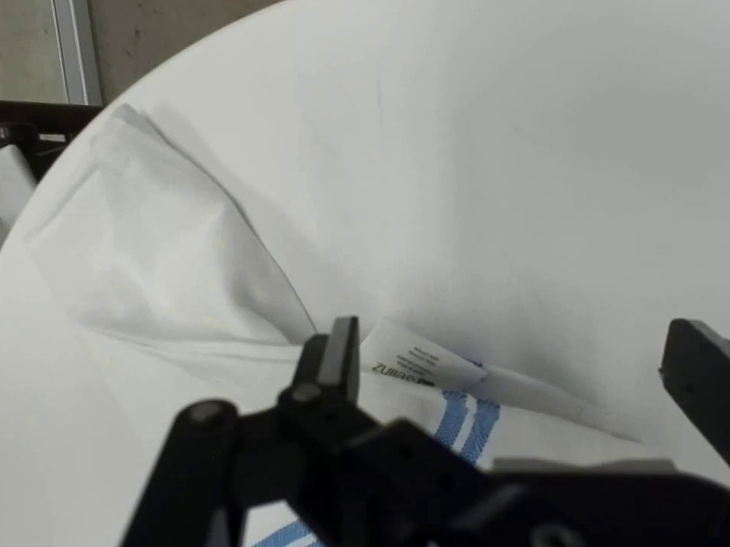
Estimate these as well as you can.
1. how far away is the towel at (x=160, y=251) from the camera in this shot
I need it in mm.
It's roughly 334 mm from the lens.
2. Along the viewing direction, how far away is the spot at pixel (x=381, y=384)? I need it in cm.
24.6 cm, roughly.
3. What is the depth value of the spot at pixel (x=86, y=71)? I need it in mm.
I'd say 1434 mm.
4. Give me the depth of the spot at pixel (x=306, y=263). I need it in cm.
It's about 29.0 cm away.
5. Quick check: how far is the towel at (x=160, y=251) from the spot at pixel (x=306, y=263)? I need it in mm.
It's about 99 mm.
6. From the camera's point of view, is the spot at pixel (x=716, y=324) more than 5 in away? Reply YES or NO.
YES
